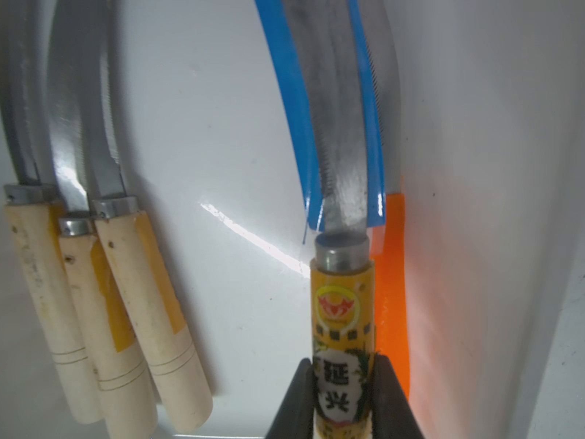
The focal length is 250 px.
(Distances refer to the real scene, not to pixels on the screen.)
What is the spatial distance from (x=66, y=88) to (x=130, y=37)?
36mm

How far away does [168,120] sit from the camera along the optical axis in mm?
125

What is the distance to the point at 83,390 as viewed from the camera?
152 millimetres

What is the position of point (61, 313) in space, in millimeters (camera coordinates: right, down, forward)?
(-121, 47, 145)

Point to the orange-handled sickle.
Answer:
(392, 289)

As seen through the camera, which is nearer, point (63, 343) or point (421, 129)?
point (421, 129)

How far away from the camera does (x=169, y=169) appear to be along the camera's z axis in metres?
0.13

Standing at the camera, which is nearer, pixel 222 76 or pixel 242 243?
pixel 222 76

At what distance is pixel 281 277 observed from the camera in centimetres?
13.8

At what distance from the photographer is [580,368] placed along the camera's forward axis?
127 millimetres

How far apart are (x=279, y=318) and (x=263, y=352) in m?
0.03

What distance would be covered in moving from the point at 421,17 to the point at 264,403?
21.6 centimetres

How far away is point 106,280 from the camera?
0.14 meters

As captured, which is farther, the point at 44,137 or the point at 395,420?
the point at 44,137

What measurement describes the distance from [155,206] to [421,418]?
0.20 metres

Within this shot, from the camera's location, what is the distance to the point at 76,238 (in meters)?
0.13

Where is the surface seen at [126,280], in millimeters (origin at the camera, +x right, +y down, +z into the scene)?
(-81, 28, 132)

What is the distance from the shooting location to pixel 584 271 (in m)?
0.11
